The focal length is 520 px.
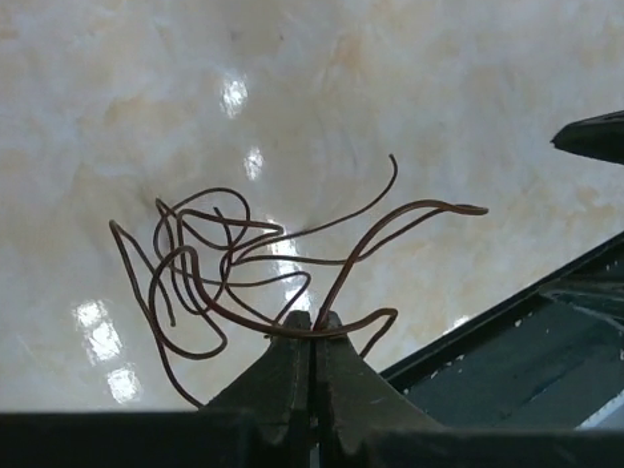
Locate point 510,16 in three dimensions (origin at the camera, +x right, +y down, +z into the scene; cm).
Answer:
(11.9, -13.0, 31.5)

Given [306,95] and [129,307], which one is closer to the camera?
[129,307]

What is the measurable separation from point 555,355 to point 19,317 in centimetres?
34.7

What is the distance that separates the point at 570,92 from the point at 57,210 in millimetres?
322

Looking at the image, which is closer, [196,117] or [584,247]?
[196,117]

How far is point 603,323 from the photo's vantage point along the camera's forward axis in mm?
400

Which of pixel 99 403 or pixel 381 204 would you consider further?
pixel 381 204

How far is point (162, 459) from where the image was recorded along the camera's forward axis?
32mm

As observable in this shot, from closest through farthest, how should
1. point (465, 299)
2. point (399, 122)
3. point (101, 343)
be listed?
point (101, 343)
point (399, 122)
point (465, 299)

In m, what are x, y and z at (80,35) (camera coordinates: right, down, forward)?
(-0.092, -0.079, 0.208)

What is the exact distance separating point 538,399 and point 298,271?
223 mm

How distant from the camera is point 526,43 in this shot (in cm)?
32.5

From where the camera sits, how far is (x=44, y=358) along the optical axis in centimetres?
21.6

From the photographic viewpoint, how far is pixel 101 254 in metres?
0.222

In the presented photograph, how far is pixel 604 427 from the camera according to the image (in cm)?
3.3

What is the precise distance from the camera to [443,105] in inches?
11.81

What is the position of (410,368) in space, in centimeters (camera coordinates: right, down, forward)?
(6.0, 8.3, 31.7)

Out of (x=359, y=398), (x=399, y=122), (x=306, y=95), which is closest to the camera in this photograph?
(x=359, y=398)

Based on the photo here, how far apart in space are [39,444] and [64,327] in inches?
8.14

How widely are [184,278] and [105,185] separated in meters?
0.054

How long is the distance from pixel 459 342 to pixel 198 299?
0.178 meters

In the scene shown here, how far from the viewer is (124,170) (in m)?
0.222

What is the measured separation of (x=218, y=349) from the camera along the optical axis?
9.98 inches
